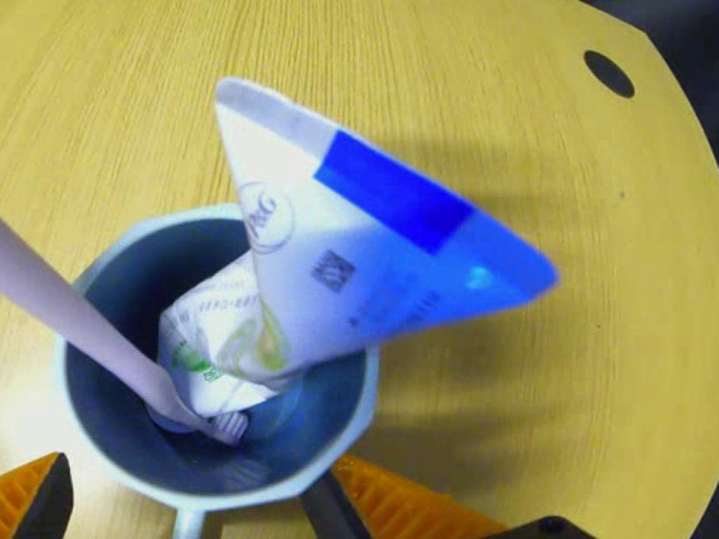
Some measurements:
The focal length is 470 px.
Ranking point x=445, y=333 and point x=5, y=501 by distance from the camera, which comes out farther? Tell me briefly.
Probably point x=445, y=333.
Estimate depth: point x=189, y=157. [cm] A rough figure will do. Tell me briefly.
Roughly 22 centimetres.
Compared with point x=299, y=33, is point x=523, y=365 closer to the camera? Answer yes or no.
Yes.
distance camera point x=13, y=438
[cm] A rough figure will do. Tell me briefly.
Looks like 16 centimetres.
